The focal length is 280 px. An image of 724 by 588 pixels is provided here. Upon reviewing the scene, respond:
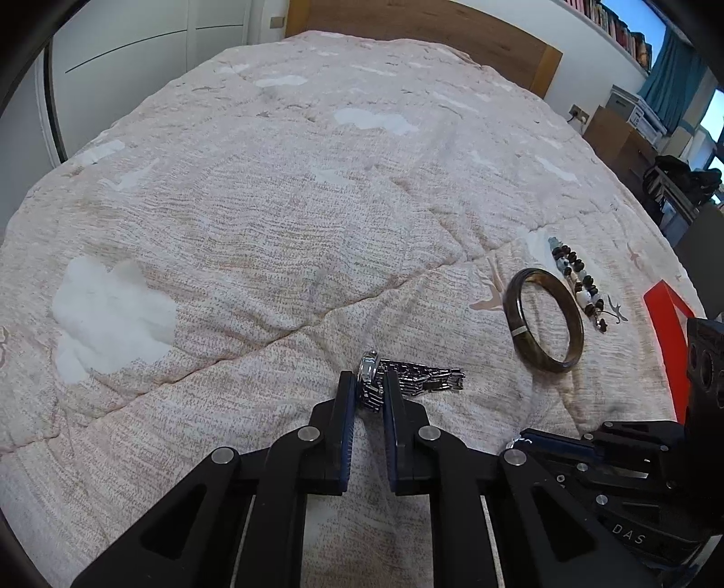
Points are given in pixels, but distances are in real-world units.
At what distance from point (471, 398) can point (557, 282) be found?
11.9cm

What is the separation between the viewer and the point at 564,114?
1.16 m

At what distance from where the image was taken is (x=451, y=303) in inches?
5.68

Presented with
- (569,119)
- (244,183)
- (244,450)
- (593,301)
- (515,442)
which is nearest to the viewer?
(244,450)

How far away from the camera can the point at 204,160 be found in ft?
0.56

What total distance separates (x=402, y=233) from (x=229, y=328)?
110 millimetres

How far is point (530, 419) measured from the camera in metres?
0.13

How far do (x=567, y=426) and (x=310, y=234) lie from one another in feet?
0.62

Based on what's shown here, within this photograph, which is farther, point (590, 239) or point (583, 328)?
point (590, 239)

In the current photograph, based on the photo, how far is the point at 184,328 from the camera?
107 mm

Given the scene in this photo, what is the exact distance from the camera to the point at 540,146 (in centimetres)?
46.2

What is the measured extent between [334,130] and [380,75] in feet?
1.46

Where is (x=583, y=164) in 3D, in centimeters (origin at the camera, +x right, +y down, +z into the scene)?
(63.1, -42.2, 55.4)

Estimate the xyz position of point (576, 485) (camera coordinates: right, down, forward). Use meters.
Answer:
(0.103, 0.087, 0.087)

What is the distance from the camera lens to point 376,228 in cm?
15.8

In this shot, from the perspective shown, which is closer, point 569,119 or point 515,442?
point 515,442

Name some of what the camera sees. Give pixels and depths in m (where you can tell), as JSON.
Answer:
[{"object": "beaded bracelet", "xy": [578, 281]}, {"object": "wooden headboard", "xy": [430, 27]}, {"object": "pink quilt", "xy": [271, 203], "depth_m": 0.153}, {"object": "brown bangle", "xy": [543, 321]}, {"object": "silver metal watch", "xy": [398, 380]}]

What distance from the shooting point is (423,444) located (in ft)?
0.24
